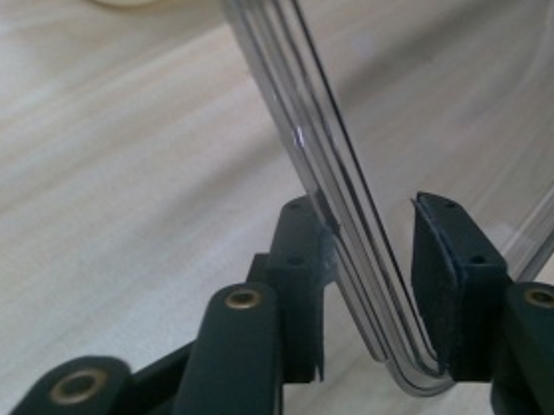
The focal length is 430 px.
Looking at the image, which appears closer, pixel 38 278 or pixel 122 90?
pixel 38 278

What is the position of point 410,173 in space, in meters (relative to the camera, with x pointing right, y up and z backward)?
(0.055, 0.014, -0.172)

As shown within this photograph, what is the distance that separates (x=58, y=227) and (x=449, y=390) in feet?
0.440

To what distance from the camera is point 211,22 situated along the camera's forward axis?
0.659 feet

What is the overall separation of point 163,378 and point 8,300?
0.306 feet

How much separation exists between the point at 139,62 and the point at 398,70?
0.377ft

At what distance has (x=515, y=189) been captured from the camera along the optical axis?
17.7cm

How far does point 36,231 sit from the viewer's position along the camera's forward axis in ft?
0.484

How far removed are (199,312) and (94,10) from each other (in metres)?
0.142

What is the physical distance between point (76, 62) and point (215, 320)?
0.154 metres

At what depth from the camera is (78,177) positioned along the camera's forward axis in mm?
157

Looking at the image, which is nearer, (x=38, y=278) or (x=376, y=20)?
(x=38, y=278)

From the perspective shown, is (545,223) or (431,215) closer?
(431,215)

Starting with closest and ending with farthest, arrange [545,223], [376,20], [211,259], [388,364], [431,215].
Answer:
[431,215], [388,364], [211,259], [545,223], [376,20]

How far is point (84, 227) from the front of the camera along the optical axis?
0.490 ft

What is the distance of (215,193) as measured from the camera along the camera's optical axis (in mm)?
160

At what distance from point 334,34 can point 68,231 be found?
143mm

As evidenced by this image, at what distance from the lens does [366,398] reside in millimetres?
132

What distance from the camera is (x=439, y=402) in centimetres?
12.5

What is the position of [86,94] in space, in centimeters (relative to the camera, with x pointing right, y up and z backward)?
(-7.2, 4.4, -17.4)

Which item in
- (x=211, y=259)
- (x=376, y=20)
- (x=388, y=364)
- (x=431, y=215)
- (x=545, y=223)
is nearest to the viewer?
(x=431, y=215)

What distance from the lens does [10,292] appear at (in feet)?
0.452

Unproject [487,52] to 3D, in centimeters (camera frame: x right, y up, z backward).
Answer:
(11.1, 8.2, -21.4)
